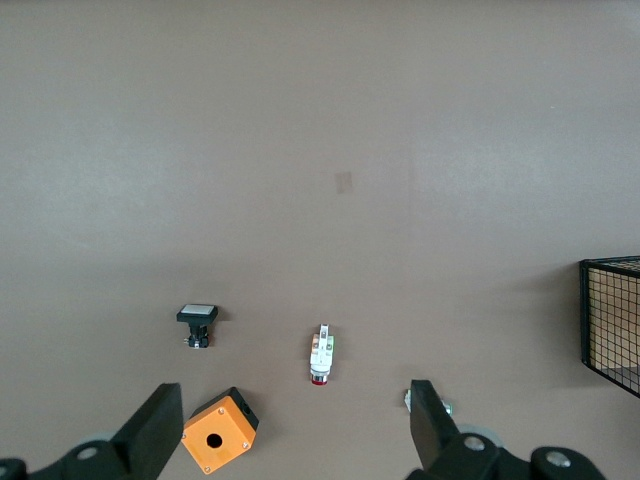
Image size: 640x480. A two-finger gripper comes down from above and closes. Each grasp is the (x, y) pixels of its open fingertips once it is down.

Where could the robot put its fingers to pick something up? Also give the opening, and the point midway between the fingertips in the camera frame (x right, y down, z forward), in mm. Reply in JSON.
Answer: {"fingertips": [[172, 318], [225, 322]], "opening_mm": 78, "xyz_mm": [-181, 111, 566]}

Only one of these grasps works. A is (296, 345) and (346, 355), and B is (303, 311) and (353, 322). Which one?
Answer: A

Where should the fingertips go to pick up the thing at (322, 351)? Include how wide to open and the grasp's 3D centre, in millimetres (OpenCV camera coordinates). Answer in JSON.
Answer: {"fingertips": [[304, 351], [338, 355]], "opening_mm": 49, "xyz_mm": [-2, 159, 567]}

